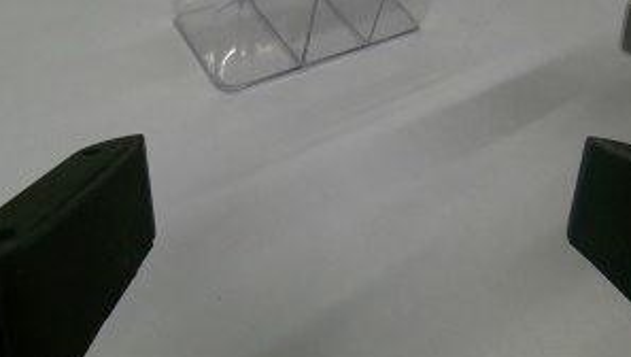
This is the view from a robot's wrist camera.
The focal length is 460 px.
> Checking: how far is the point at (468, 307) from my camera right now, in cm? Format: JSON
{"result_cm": 17.4}
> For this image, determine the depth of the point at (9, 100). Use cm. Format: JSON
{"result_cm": 18.9}
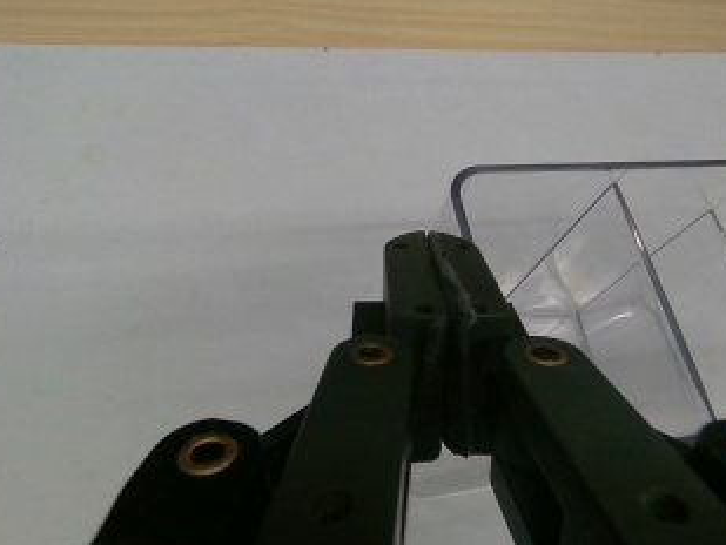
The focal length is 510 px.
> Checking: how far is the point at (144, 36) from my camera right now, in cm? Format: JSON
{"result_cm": 28.5}
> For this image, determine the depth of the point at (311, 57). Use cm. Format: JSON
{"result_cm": 26.1}
